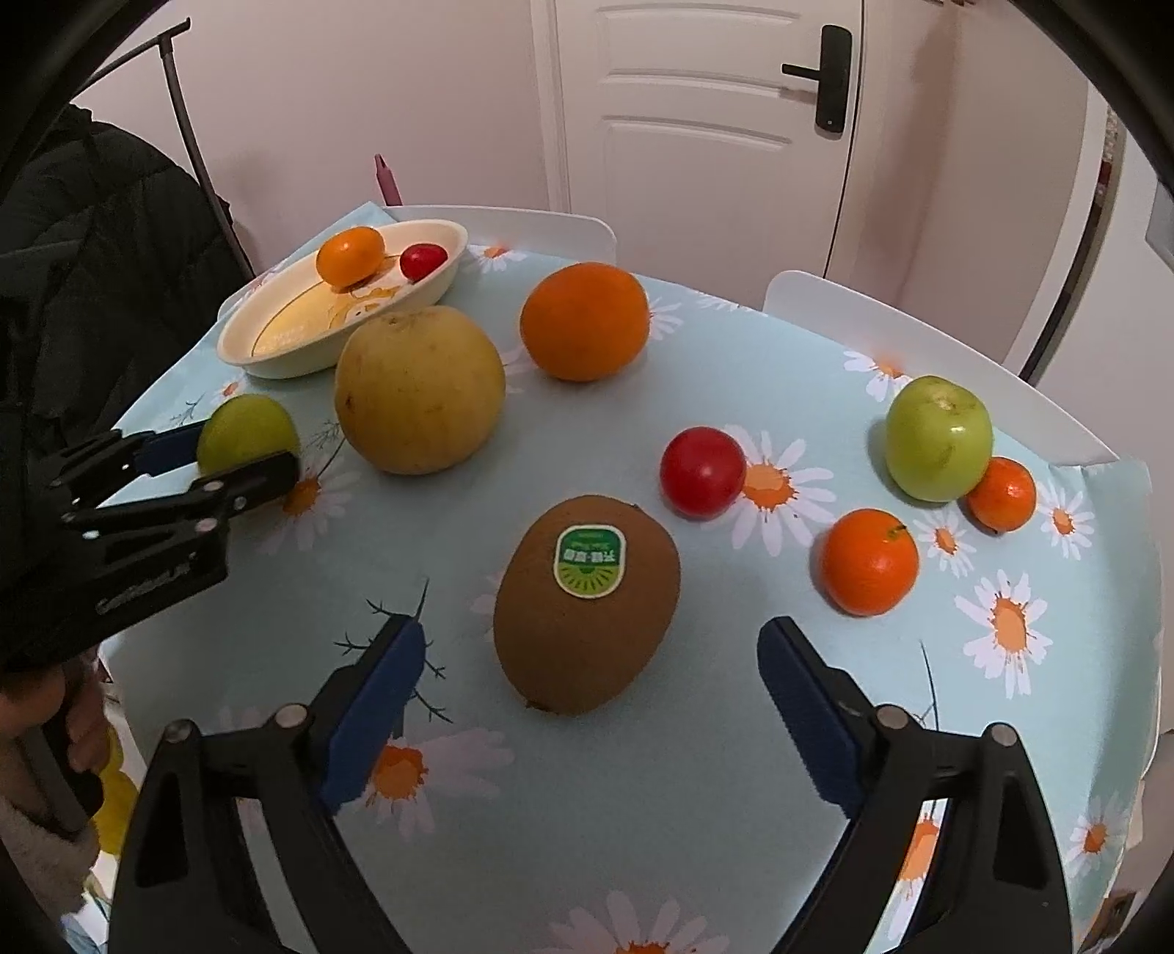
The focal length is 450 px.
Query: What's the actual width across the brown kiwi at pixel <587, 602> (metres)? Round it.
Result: 0.05 metres
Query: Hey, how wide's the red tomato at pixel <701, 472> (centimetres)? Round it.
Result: 3 centimetres
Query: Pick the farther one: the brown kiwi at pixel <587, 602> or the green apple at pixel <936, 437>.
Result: the green apple
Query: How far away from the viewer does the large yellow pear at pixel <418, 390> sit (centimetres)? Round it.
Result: 15 centimetres
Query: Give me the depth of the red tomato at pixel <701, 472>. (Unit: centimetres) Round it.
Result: 15 centimetres
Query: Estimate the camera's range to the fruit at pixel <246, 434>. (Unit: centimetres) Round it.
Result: 14 centimetres
